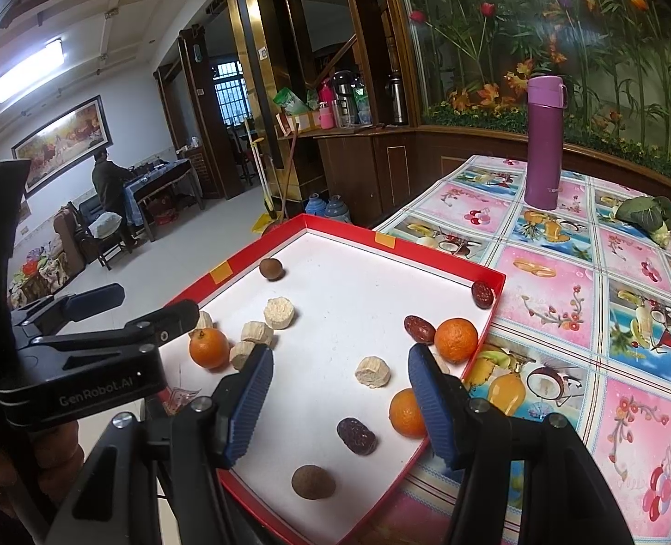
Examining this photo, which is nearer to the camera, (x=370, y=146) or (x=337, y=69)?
(x=370, y=146)

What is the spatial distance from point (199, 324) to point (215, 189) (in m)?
3.72

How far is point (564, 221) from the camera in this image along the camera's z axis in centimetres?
33.2

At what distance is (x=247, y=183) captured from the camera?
3.67 m

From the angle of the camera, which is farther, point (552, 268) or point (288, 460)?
point (552, 268)

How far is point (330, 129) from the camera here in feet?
5.32

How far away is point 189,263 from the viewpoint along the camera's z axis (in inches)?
84.37

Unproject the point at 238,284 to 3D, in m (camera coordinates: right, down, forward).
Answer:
(-0.110, 0.014, 0.311)

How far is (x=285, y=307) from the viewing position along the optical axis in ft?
0.80

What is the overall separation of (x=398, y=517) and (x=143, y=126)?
16.426ft

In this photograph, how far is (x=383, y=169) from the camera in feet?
4.79

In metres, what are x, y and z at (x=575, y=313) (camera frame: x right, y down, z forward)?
(0.231, 0.038, 0.201)

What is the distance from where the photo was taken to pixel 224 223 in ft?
8.80

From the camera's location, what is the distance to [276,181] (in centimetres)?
205.8

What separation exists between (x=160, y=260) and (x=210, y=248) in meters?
0.59

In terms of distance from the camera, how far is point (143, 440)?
0.192 ft

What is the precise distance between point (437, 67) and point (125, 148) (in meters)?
4.34

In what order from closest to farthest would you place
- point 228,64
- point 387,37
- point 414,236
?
point 414,236 < point 387,37 < point 228,64

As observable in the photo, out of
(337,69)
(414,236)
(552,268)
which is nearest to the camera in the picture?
(552,268)

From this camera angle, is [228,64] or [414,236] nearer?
[414,236]

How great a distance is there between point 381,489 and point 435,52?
1.62 m

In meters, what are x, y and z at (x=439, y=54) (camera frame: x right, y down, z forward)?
(0.516, -1.098, 1.048)

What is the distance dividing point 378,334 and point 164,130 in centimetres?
491.9
